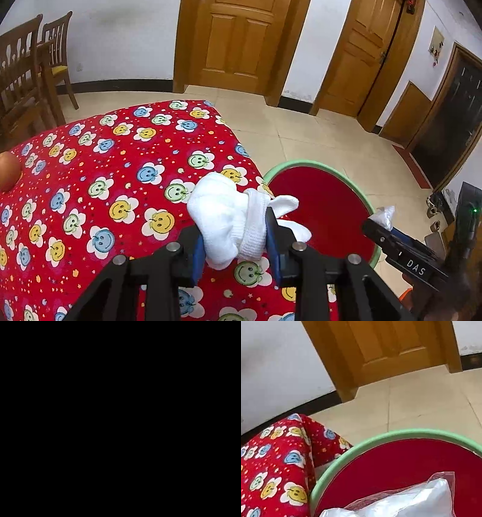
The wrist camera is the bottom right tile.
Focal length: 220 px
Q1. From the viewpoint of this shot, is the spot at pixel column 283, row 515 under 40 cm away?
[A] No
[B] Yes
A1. B

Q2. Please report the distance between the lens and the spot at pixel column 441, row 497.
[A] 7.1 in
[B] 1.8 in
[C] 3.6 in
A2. C

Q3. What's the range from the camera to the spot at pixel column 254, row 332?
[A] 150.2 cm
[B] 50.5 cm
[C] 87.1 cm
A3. A

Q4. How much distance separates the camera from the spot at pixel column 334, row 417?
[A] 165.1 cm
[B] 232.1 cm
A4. A

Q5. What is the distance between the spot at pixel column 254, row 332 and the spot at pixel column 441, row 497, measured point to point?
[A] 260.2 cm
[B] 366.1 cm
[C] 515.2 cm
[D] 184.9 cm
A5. D

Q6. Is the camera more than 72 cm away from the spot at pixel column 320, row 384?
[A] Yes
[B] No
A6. A

